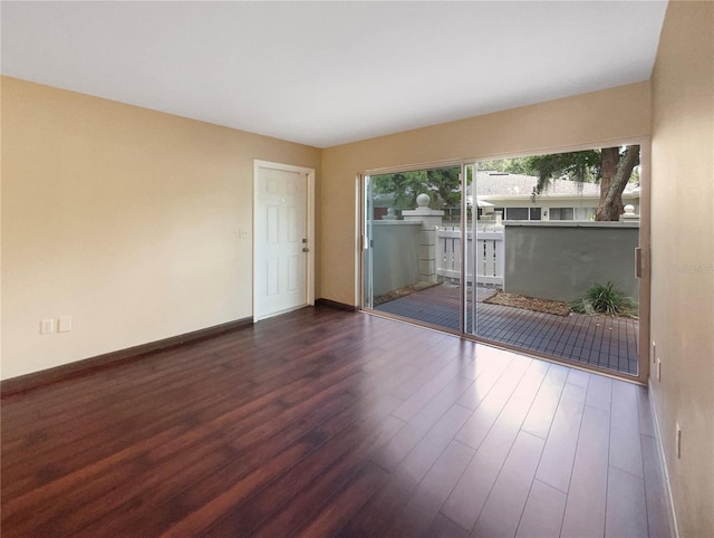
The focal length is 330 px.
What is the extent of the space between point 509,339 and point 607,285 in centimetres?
190

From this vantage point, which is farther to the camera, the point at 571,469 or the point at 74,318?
the point at 74,318

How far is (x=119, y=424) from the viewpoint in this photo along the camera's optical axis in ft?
7.04

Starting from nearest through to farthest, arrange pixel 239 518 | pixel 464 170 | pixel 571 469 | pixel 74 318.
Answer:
pixel 239 518 < pixel 571 469 < pixel 74 318 < pixel 464 170

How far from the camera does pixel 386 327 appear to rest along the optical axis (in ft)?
13.6

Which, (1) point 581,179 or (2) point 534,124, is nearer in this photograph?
(2) point 534,124

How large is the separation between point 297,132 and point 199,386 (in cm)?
312

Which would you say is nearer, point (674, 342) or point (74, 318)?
point (674, 342)

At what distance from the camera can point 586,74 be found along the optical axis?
2.54 meters

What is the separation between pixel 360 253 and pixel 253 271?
1522 millimetres

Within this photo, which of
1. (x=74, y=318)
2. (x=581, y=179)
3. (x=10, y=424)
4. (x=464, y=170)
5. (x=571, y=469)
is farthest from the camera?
(x=581, y=179)

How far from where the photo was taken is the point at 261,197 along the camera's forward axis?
441 cm

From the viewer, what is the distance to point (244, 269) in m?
4.23

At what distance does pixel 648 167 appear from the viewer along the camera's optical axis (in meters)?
2.60

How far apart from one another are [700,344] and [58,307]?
4.11 metres

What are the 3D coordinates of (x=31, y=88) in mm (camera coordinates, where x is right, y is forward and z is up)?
(-2598, 2635, 1439)

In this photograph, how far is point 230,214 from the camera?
4016 millimetres

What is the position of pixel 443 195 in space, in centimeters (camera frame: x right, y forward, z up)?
(106, 404, 89)

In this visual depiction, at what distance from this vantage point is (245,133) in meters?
4.12

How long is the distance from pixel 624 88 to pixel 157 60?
143 inches

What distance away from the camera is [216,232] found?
391 cm

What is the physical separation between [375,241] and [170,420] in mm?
3387

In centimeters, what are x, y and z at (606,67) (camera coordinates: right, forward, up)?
(184, 243, 149)
